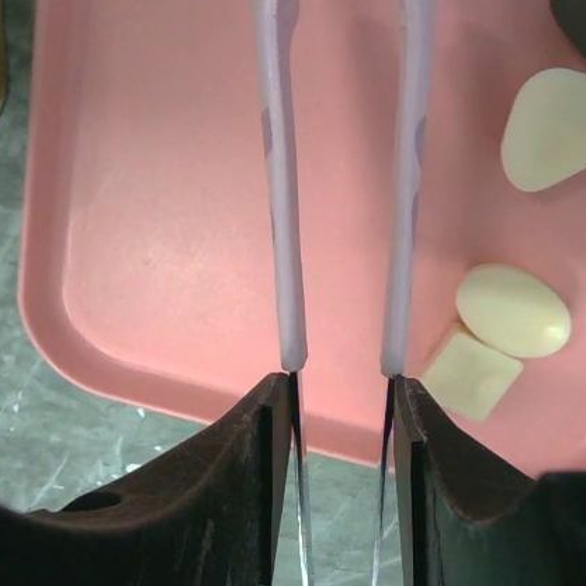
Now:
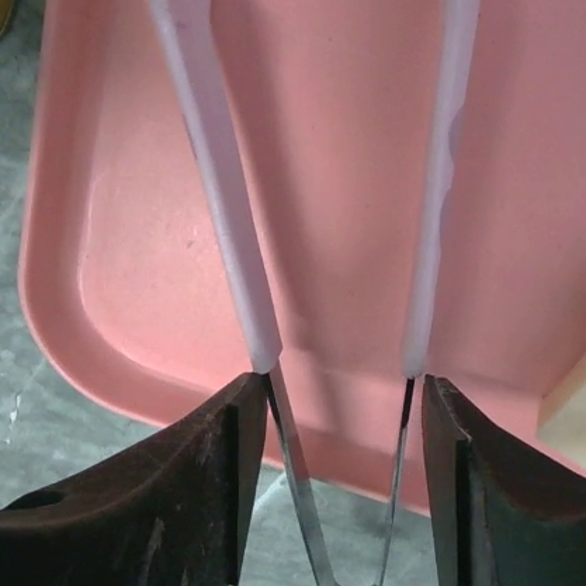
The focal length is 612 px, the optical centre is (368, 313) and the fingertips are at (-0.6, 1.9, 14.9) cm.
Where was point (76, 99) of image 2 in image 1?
[56, 153]
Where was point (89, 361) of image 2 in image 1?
[76, 359]
